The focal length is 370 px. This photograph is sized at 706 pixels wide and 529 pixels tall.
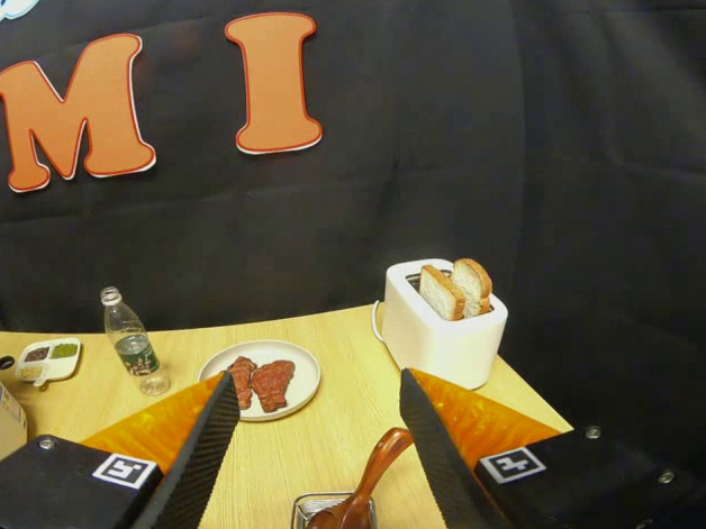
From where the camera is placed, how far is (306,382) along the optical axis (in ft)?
1.80

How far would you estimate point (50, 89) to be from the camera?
409mm

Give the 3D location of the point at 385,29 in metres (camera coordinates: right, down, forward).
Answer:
(0.076, -0.499, 0.547)

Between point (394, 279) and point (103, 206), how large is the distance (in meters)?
0.56

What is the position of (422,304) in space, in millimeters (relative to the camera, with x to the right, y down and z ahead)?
(94, 64, 482)

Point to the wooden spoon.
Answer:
(361, 491)

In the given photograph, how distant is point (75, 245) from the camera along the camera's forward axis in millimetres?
581

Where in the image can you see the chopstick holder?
[334,527]

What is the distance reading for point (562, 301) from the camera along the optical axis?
2.382ft

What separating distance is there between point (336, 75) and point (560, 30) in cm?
49.8

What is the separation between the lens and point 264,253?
0.71m

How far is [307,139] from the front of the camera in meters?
0.62

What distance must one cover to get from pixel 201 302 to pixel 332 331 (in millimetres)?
287

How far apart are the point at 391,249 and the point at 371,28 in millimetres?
521

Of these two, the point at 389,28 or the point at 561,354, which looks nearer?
the point at 389,28

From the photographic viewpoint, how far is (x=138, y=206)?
1.922 ft

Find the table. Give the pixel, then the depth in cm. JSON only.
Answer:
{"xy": [310, 452], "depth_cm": 42.6}

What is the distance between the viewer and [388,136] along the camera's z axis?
0.66 metres

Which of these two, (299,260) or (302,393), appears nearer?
(302,393)

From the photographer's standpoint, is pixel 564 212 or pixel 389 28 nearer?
pixel 389 28
